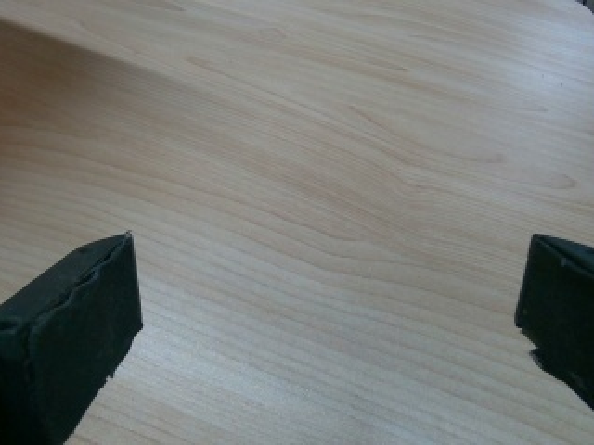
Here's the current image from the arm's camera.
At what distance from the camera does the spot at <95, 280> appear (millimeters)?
72 millimeters
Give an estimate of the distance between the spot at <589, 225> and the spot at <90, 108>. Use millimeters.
288 millimeters
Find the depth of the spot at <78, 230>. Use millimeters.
188 millimeters
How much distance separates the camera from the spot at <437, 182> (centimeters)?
22.6 centimeters
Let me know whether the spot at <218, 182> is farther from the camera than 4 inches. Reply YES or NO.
YES
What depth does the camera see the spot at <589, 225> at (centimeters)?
21.7 centimeters
